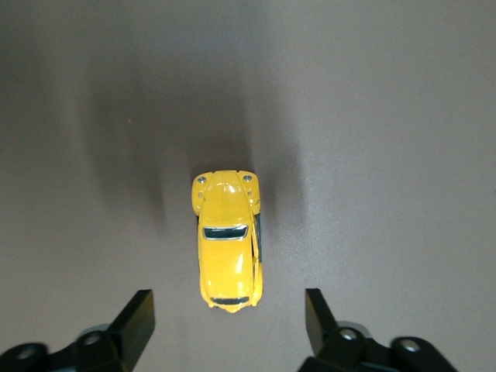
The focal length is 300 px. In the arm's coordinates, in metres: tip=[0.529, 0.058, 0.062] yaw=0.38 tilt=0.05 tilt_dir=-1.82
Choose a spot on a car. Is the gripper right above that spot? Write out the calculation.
Car: at (228, 249)
Spot straight below the gripper: (233, 277)
Offset right in the picture ≈ -0.002 m
Offset up in the picture ≈ 0.018 m
Picture right, in the arm's axes = (cos(yaw), sin(yaw)) = (cos(0.38), sin(0.38)) = (0.929, 0.371)
Picture up, in the arm's axes = (-sin(yaw), cos(yaw)) = (-0.371, 0.929)
Move = offset right × picture right + offset up × picture up = -0.002 × (0.929, 0.371) + 0.018 × (-0.371, 0.929) = (-0.009, 0.016) m
New position = tip + move = (0.529, 0.058) + (-0.009, 0.016) = (0.520, 0.074) m
Distance to move = √((-0.009)² + 0.016²) = 0.018 m
Lined up (within 0.02 m)? 0.018 < 0.02, so yes
